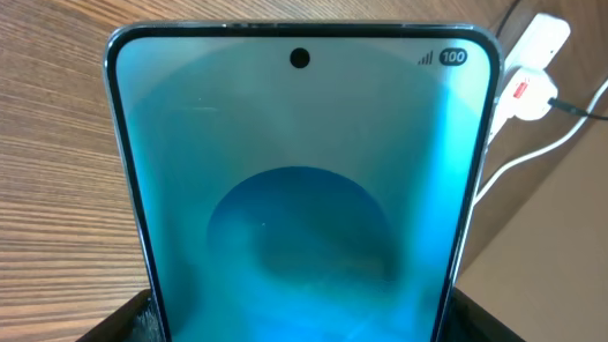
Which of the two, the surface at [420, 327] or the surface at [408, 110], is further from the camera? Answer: That's the surface at [420, 327].
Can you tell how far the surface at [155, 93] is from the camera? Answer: Estimated at 2.7 inches.
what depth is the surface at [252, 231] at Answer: Somewhere near 3.2 inches.
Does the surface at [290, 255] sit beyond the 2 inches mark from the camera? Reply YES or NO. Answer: YES
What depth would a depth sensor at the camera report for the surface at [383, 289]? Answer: About 3.4 inches.
